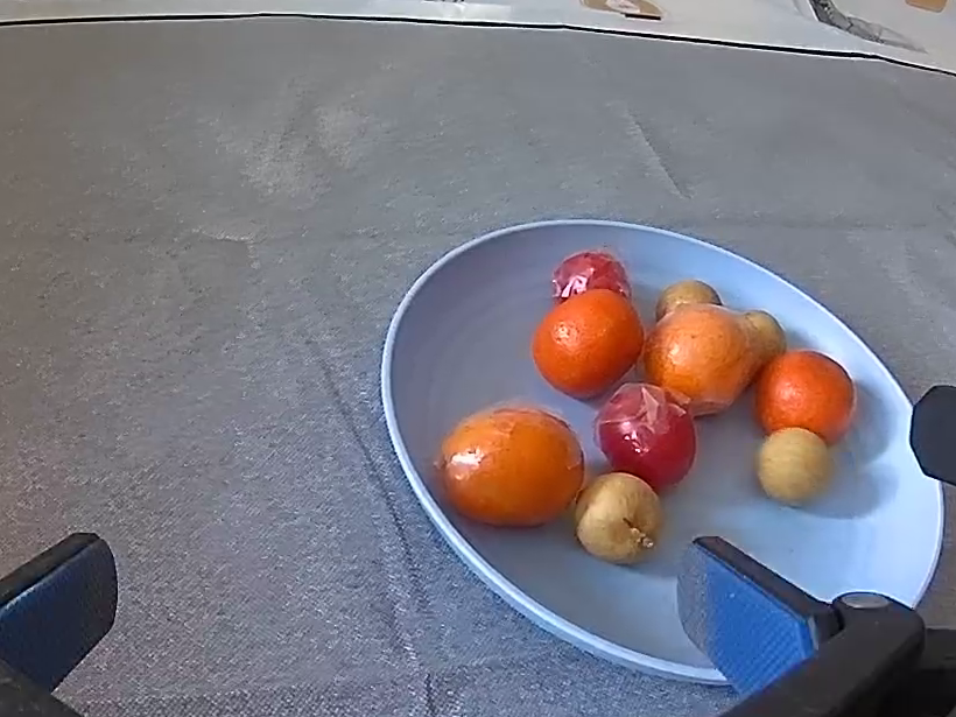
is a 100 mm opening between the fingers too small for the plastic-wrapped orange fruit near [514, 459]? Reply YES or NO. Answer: NO
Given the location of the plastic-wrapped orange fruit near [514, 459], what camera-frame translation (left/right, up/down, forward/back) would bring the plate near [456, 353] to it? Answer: right 13 mm, down 28 mm, back 56 mm
